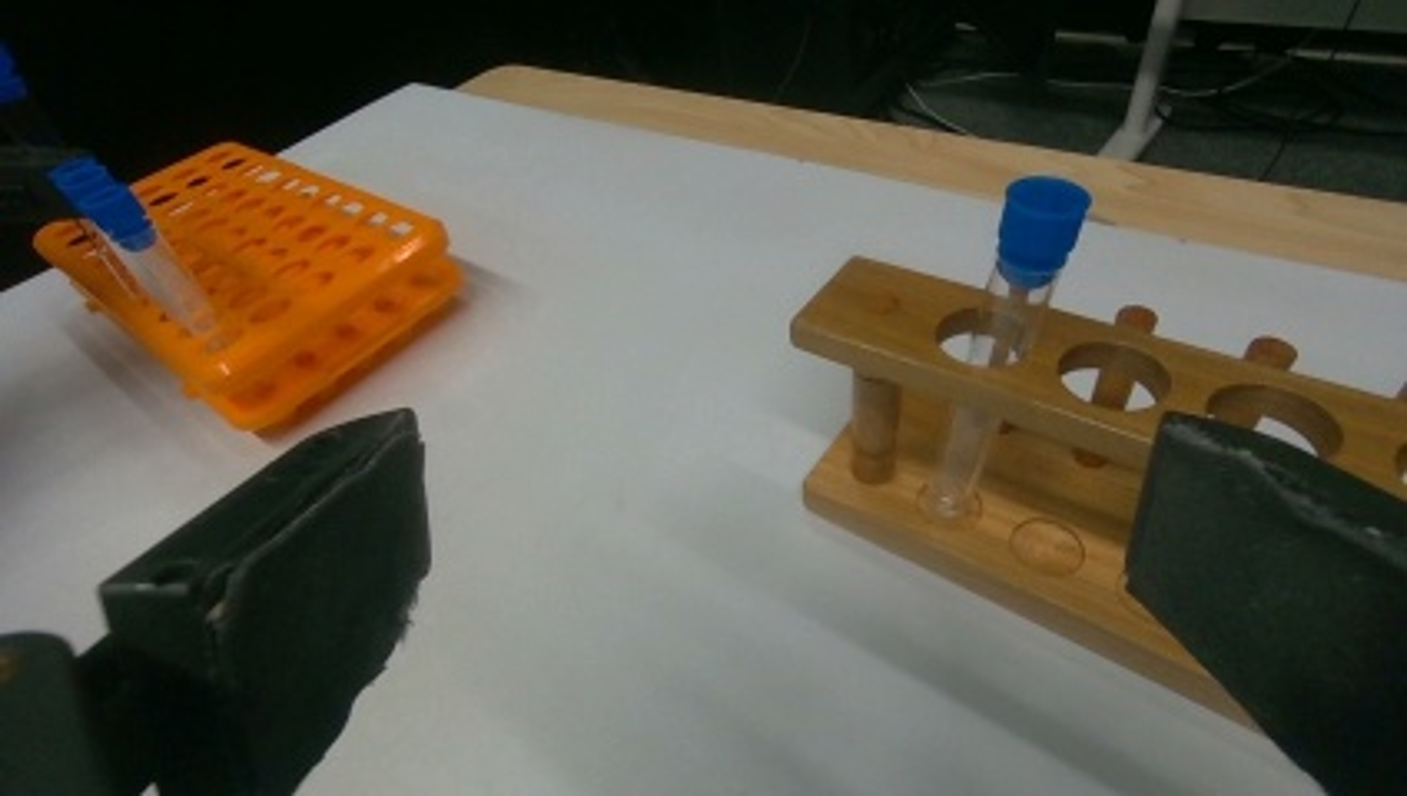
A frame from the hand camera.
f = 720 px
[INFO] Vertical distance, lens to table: 8 inches
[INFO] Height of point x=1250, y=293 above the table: 0 inches
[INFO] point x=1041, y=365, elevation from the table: 3 inches
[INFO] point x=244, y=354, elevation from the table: 2 inches
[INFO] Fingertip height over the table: 5 inches
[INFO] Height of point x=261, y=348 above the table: 2 inches
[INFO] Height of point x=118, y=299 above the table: 2 inches
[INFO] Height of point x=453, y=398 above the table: 0 inches
